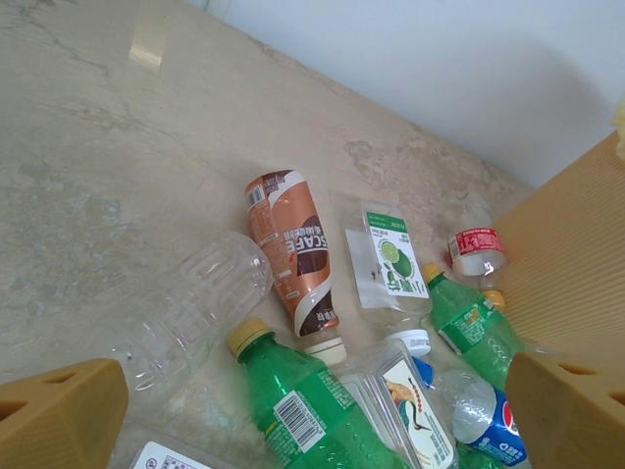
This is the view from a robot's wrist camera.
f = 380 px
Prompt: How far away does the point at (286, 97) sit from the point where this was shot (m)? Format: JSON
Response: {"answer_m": 0.498}

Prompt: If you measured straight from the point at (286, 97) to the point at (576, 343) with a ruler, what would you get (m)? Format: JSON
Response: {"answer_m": 0.444}

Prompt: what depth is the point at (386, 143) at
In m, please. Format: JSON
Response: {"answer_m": 0.565}

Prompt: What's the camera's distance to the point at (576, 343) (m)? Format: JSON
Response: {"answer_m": 0.412}

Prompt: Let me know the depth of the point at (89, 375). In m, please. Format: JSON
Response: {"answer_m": 0.081}

